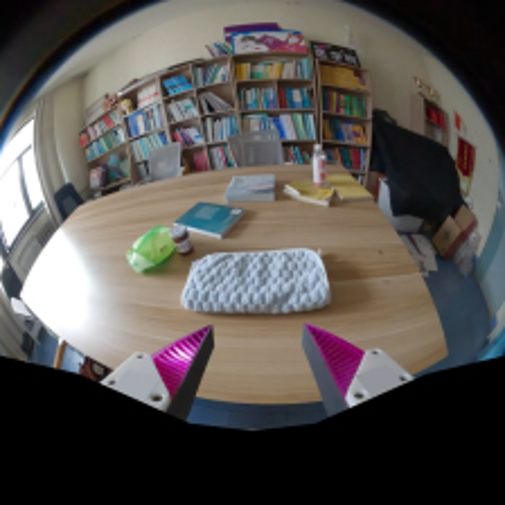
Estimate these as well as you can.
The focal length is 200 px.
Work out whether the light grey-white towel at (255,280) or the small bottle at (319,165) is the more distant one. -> The small bottle is more distant.
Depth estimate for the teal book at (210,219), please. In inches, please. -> I'd say 28.2 inches.
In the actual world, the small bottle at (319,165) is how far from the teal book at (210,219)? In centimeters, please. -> It comes to 51.8 centimeters.
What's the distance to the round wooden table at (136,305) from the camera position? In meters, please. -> About 0.481 meters from the camera.
